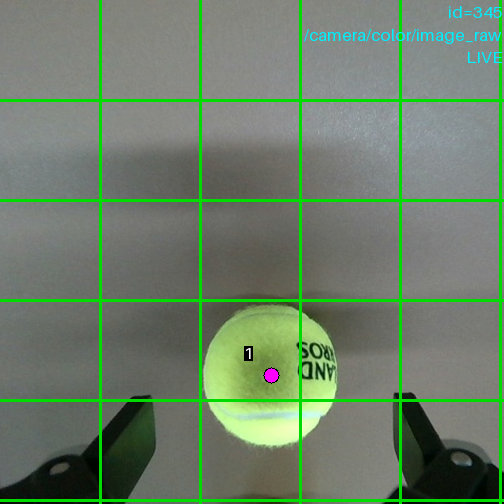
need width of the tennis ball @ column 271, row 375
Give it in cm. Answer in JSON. {"estimate_cm": 6.6}
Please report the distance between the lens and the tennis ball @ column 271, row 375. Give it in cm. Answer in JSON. {"estimate_cm": 18.6}
